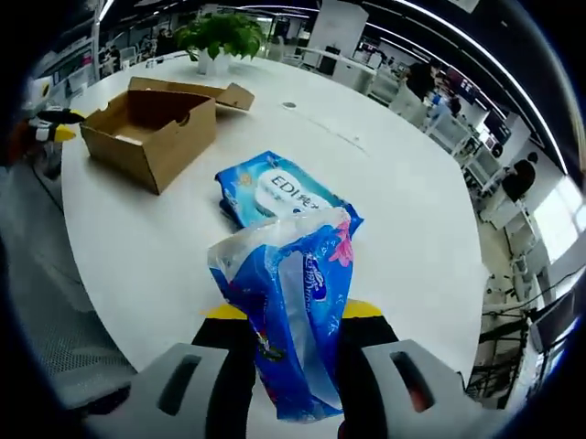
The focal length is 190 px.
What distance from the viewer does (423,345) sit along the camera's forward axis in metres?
0.19

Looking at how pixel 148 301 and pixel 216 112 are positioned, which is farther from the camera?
pixel 216 112

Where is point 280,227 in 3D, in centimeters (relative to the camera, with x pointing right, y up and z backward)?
(-0.6, -0.5, -8.9)

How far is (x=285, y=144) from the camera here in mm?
359

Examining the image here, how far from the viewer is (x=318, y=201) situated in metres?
0.24

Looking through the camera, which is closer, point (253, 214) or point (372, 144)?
point (253, 214)

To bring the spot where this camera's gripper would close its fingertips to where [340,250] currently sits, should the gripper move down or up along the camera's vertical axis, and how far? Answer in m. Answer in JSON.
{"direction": "up", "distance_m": 0.040}

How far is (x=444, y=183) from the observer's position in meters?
0.48

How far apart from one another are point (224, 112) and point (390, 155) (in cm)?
43.5

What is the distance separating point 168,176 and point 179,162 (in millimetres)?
26

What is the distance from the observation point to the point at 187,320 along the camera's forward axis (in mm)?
157

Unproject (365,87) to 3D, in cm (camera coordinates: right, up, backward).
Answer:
(120.0, 215.2, -253.0)

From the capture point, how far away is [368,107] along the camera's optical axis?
2.211 feet

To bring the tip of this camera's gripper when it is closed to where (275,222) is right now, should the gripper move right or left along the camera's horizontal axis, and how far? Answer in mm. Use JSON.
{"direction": "left", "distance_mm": 20}

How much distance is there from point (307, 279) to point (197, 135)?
0.28m

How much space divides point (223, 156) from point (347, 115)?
0.43 metres

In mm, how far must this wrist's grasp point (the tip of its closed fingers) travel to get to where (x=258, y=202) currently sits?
124

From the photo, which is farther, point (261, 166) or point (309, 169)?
point (309, 169)

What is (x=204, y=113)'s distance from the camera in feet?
0.81

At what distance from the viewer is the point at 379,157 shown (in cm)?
42.5

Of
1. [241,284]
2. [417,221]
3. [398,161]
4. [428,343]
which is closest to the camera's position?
[241,284]

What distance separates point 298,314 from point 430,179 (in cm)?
57.3

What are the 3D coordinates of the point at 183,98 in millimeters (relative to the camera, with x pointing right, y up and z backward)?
(-197, 212, -257)

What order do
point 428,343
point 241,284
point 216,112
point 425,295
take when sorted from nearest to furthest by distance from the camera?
point 241,284, point 428,343, point 425,295, point 216,112

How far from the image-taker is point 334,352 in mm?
65

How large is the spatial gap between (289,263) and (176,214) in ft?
0.70

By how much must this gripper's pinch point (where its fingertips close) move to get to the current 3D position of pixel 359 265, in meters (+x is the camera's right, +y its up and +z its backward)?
(0.077, -0.011, -0.116)
